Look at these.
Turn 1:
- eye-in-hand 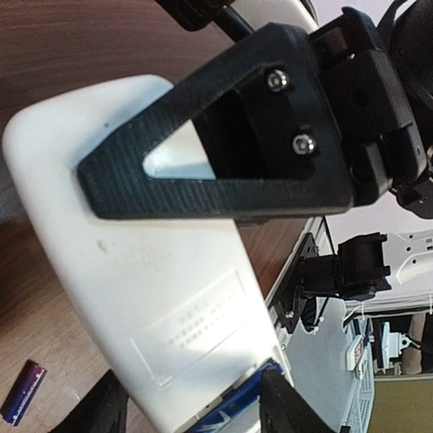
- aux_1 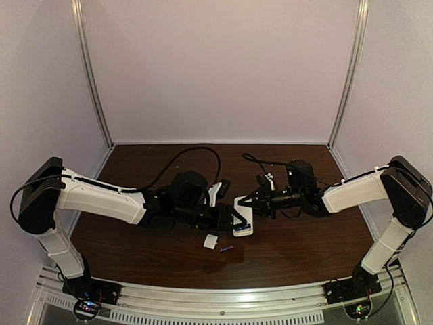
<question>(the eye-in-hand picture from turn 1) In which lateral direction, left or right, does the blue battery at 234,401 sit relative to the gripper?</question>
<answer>right</answer>
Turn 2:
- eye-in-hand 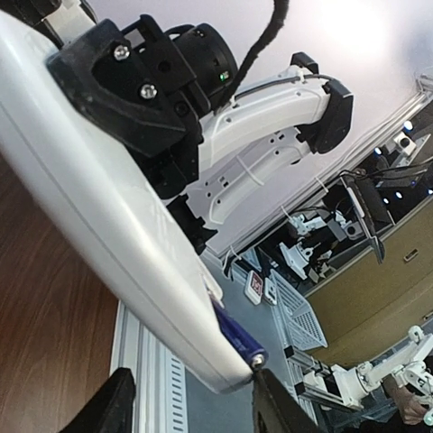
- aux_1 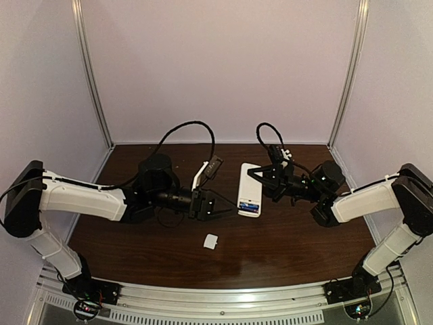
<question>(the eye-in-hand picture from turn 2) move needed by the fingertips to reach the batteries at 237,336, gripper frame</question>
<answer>right 1.5 cm, up 1.3 cm and forward 1.0 cm</answer>
